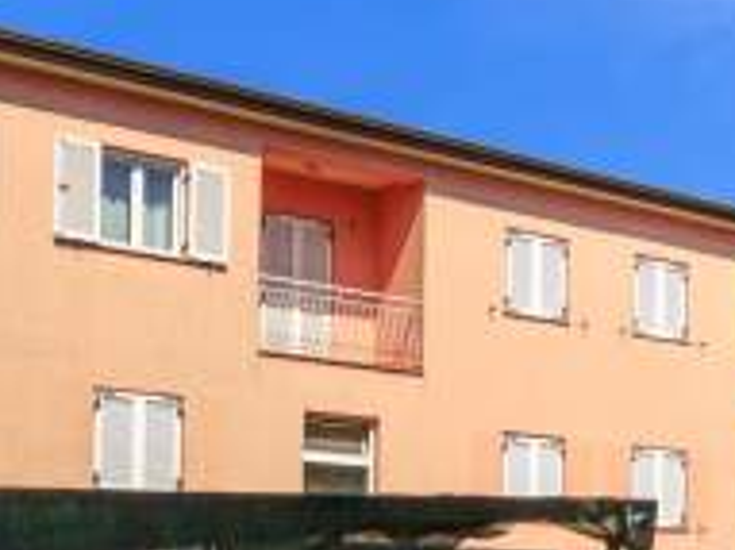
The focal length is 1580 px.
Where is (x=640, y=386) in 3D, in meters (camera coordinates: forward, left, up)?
(23.72, -4.04, -1.67)

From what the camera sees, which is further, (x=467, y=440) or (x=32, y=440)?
(x=467, y=440)

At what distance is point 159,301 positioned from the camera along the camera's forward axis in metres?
18.5

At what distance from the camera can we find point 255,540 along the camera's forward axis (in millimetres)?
9515

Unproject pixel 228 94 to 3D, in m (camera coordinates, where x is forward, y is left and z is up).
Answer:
(19.13, 1.69, 2.18)

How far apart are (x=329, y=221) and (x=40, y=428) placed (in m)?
6.09

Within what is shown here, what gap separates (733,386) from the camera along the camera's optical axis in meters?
25.0

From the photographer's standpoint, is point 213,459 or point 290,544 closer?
point 290,544

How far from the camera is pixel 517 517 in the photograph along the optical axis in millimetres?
9473

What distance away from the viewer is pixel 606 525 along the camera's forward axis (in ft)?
32.5

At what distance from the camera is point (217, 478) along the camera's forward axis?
61.1 ft

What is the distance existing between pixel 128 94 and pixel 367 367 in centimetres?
478

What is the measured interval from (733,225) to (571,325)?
3931 millimetres

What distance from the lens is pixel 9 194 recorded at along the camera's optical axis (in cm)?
1737

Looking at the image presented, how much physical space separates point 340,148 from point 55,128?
166 inches

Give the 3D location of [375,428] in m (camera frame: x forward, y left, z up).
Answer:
(20.58, -0.09, -2.01)

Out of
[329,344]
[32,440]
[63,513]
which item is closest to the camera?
[63,513]

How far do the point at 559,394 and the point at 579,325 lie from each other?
43.1 inches

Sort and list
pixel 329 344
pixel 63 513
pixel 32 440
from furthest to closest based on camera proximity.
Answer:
pixel 329 344 → pixel 32 440 → pixel 63 513

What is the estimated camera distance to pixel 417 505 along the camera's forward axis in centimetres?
960

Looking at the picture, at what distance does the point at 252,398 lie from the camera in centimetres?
1921

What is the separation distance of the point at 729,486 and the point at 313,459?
7742 millimetres

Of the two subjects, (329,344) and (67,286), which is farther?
(329,344)
